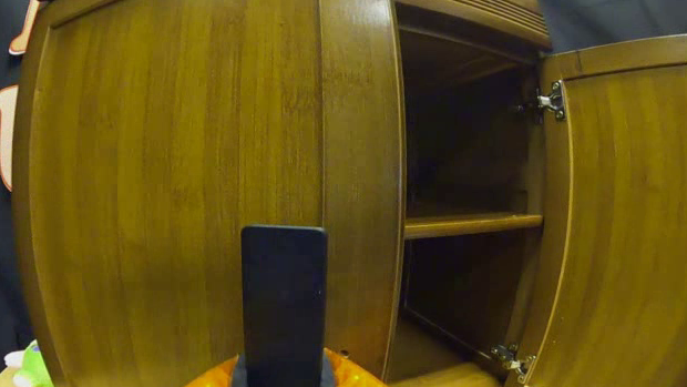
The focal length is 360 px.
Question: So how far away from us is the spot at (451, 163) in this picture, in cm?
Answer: Depth: 59.0 cm.

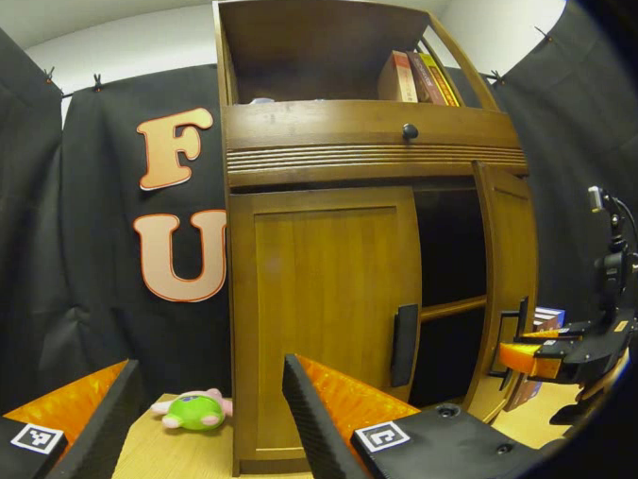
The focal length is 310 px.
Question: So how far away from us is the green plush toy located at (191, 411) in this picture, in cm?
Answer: Depth: 58.8 cm.

